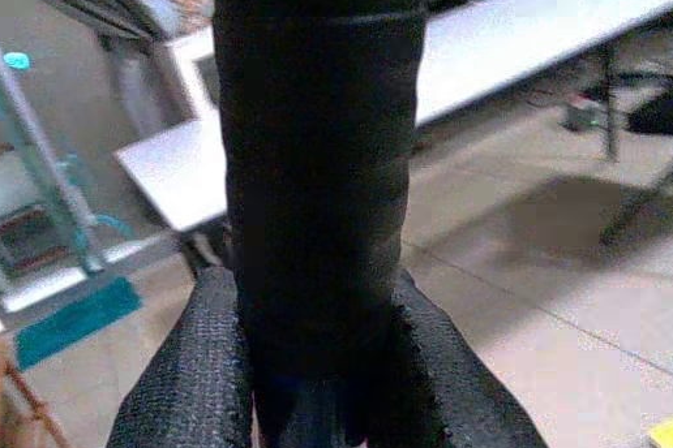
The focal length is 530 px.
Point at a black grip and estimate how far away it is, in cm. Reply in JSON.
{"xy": [321, 31], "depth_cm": 5.3}
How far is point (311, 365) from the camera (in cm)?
7.0
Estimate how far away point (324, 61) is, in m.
0.054
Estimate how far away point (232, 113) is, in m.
0.061
